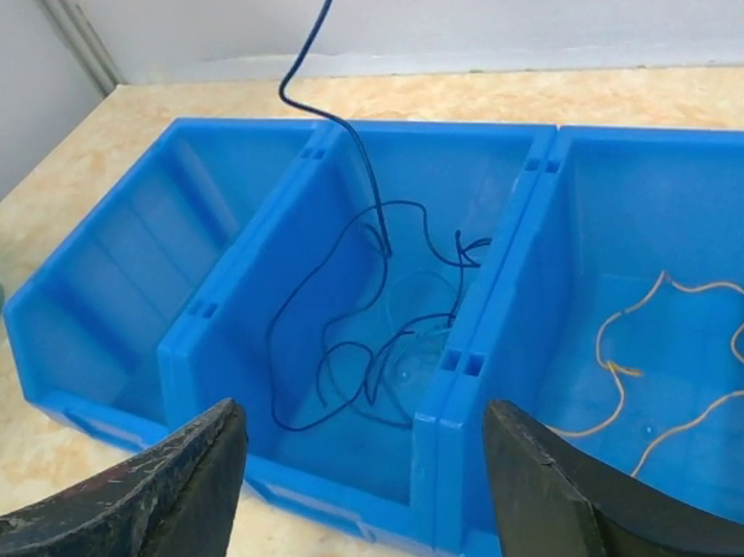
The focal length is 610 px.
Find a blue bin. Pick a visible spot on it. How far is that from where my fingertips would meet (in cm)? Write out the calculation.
Where the fingertips would meet: at (366, 410), depth ~ 14.9 cm
Blue bin: at (110, 292), depth ~ 44.7 cm
Ahead = object depth - fingertip depth = 44.7 - 14.9 = 29.8 cm
Right of the fingertips ~ -19.6 cm
Down from the fingertips ~ -4.5 cm
Straight-line distance = sqrt(ahead**2 + right**2 + down**2) = sqrt(29.8**2 + (-19.6)**2 + (-4.5)**2) = 36.0 cm
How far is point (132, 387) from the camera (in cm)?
46.9
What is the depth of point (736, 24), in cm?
52.9
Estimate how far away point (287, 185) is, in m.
0.387
